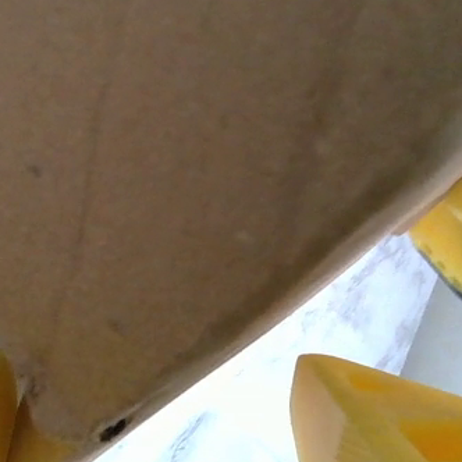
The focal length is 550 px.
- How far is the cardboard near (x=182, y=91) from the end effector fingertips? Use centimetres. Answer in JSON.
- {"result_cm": 5.4}
